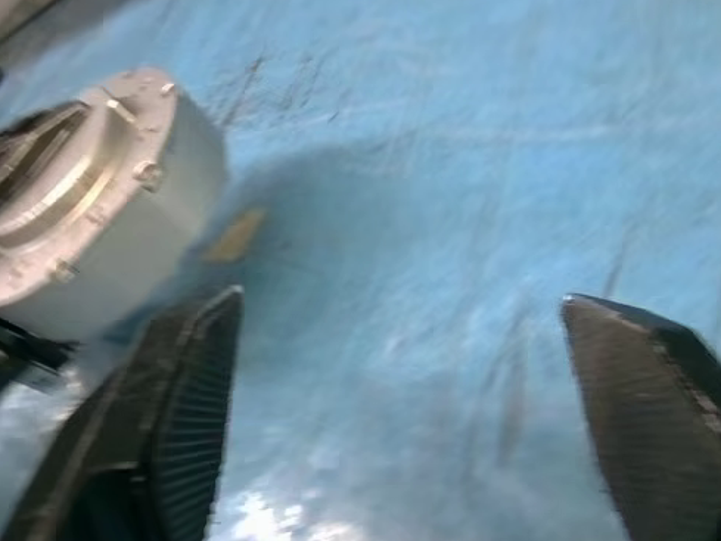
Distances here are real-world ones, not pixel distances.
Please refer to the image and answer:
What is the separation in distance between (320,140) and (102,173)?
0.316 ft

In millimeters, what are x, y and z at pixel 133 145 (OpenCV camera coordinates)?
(-61, -33, 152)

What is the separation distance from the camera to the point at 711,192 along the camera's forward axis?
13.2 cm

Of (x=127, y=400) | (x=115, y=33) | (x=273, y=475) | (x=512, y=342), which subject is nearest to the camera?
(x=127, y=400)

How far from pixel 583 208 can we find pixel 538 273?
0.066 feet

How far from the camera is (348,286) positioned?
0.179 m

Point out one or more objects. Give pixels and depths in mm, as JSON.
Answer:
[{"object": "lid", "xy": [105, 211], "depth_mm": 140}]

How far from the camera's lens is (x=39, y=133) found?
157mm

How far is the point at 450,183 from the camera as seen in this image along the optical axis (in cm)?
17.7

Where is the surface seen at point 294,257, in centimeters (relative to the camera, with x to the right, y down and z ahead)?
(-2.3, -0.5, 20.0)

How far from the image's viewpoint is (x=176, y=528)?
0.067 m

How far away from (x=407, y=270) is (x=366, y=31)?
0.417 ft

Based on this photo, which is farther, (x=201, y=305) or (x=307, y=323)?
(x=307, y=323)

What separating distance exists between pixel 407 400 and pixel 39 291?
0.096 meters

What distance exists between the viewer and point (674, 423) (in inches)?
2.84

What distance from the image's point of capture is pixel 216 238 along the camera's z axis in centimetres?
23.2

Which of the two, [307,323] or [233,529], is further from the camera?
[307,323]

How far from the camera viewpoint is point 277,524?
6.05 inches
